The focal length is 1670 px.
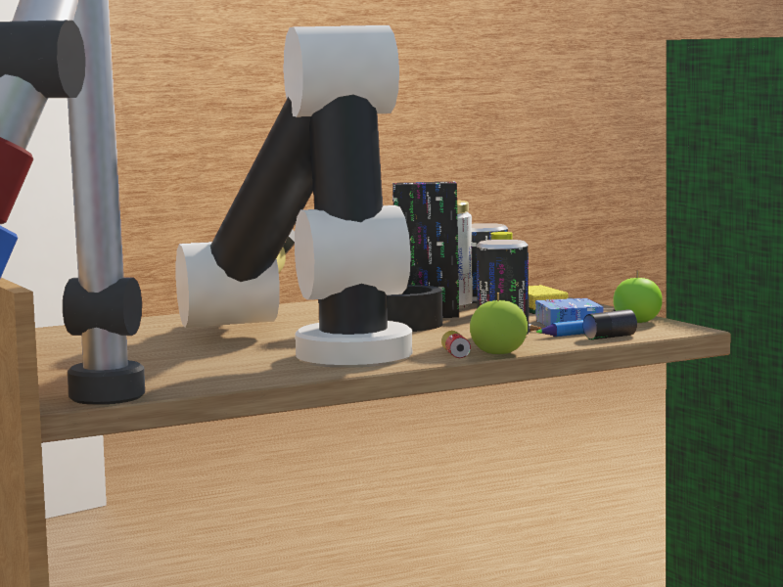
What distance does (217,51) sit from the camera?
16.474 ft

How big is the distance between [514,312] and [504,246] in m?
0.130

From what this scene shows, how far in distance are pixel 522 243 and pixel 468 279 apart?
10.86 inches

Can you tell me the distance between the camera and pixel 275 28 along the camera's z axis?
5150 millimetres

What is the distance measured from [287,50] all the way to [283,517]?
6.868 ft

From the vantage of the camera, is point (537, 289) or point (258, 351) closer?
point (258, 351)

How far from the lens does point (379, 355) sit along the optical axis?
1.963 m

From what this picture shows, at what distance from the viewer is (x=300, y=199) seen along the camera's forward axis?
2064 mm

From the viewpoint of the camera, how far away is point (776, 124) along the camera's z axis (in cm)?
251.3

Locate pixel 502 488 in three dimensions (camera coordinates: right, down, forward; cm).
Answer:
(27.5, 48.4, 414.3)

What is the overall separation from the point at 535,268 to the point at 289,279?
1097 mm

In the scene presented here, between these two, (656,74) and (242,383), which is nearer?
(242,383)

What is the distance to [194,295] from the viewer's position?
2.103 meters

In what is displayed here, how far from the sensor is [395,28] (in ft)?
17.906

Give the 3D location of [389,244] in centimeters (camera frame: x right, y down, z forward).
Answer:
(-0.3, -5.8, 196.7)

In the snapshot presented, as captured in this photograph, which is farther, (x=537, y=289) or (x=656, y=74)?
(x=656, y=74)

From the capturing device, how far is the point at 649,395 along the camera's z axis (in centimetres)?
519.2
